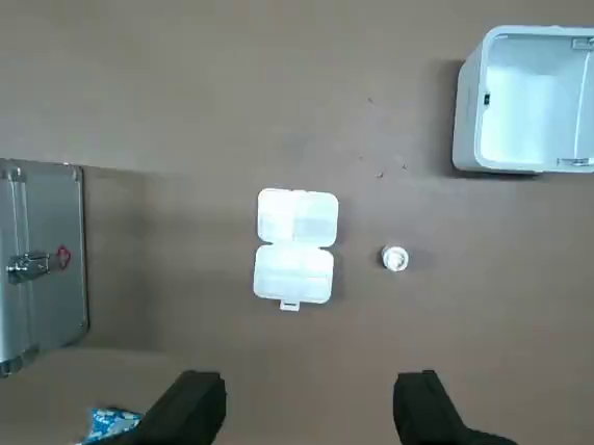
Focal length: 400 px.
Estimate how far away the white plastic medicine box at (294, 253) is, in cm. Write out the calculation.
True size: about 16.4 cm
Endpoints: (291, 310), (299, 191)
Size in the image = sqrt((299 - 291)^2 + (310 - 191)^2) = 119 px
Depth = focal length * true size / size in the image = 400 * 16.4 / 119 = 55.1 cm
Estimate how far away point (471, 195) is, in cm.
56.2
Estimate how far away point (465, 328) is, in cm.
59.2
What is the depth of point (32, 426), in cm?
63.3
